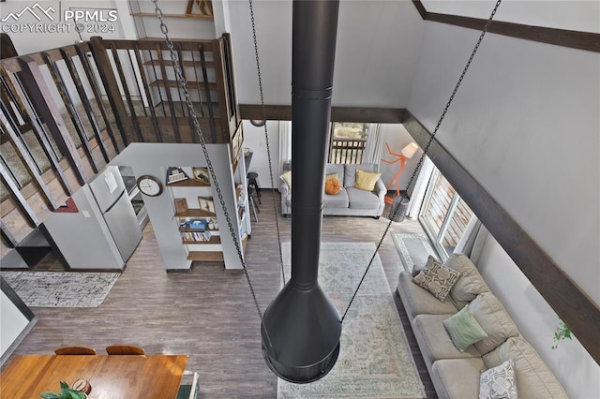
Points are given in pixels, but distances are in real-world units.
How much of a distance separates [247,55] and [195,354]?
160 inches

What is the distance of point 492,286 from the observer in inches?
165

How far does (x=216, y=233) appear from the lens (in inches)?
191

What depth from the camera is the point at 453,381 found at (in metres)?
3.24

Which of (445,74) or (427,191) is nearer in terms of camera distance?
(445,74)

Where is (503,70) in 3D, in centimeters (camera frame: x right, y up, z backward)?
(171, 108, -250)

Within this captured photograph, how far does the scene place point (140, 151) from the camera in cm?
379

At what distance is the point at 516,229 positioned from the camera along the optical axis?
2.27m

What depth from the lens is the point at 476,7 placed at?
9.05 ft

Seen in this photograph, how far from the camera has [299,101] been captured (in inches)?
46.6

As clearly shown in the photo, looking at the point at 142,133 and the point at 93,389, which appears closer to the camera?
the point at 93,389

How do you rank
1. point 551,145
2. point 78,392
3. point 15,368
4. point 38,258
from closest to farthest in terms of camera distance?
point 551,145 < point 78,392 < point 15,368 < point 38,258

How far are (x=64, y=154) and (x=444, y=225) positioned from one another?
5566mm

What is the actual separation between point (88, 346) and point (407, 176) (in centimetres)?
657

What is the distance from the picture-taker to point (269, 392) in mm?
3520

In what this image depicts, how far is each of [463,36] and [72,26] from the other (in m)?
4.81

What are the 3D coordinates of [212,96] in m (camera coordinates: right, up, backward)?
(-1.28, 1.51, -4.34)

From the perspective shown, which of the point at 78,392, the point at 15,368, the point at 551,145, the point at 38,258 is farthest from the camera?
the point at 38,258

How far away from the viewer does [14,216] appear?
213 cm

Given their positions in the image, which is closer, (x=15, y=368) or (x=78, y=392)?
(x=78, y=392)

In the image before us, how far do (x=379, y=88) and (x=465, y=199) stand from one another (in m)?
2.31

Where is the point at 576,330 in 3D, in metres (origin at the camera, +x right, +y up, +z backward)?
(1.64, -0.78, -1.77)

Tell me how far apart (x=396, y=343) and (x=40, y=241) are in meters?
6.19
